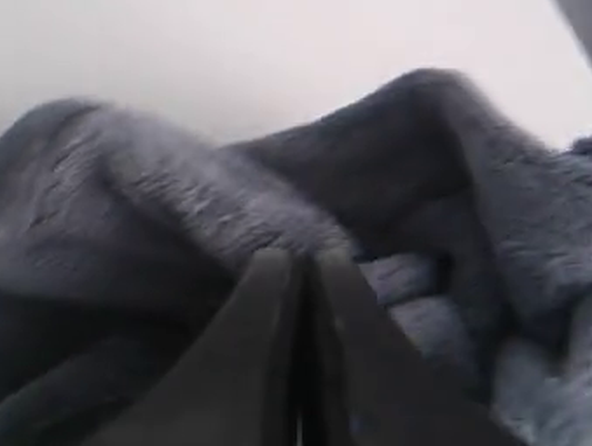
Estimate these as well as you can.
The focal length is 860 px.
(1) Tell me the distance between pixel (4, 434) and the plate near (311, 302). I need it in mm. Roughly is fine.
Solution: Plate not visible.
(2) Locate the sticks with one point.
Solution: No sticks in this image.
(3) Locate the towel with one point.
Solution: (433, 170)
